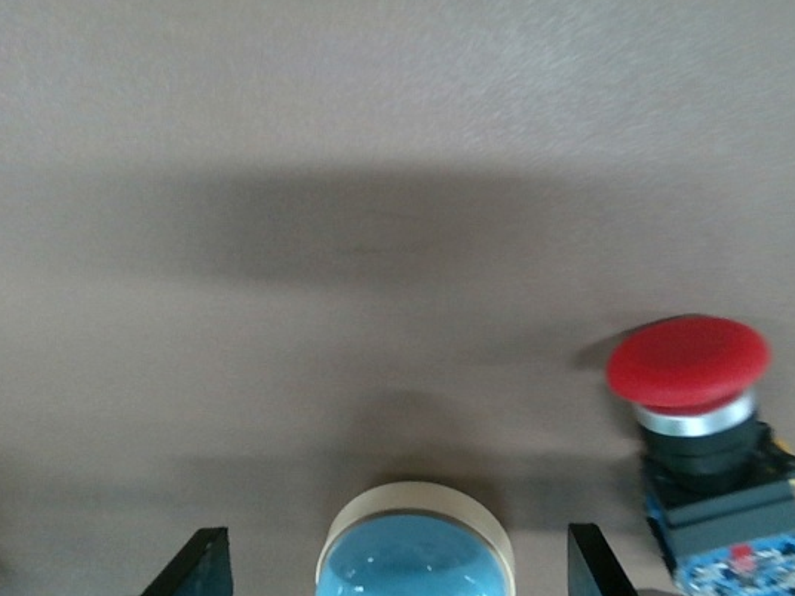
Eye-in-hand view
**Question:** Could you tell me the side and height adjustment to line the gripper up with the red button near column 685, row 365? Use millimetres.
**Answer:** 69mm right and 54mm up, roughly.

